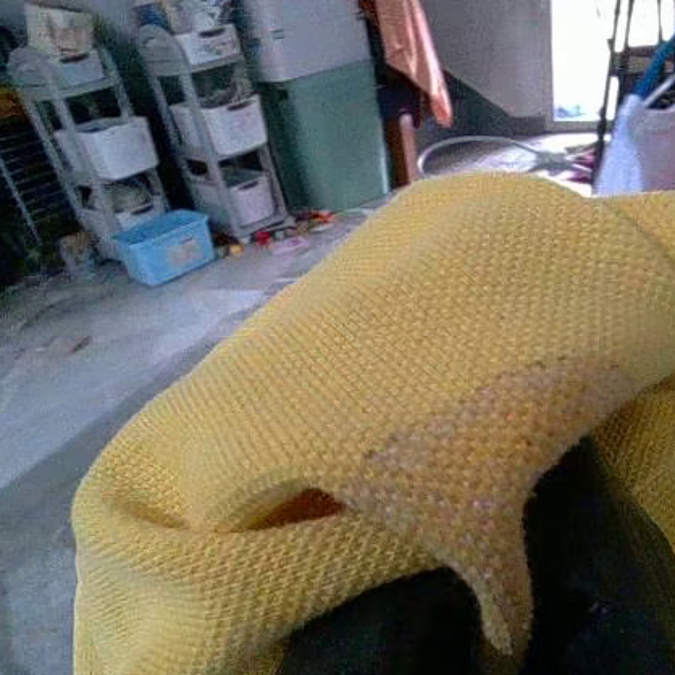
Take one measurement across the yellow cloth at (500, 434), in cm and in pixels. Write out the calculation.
True span ≈ 4.8 cm
Edge pixels: (497, 175), (504, 654)
Apparent span = sqrt((504 - 497)^2 + (654 - 175)^2) = 479 px
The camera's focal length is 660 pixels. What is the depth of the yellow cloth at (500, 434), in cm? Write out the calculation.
Depth = focal length * true span / apparent span = 660 * 4.8 / 479 = 6.6 cm
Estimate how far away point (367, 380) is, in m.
0.061
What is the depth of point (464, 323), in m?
0.061
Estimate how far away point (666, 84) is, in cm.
61.4
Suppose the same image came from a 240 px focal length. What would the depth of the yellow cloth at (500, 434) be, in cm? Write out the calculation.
Depth = focal length * true span / apparent span = 240 * 4.8 / 479 = 2.4 cm
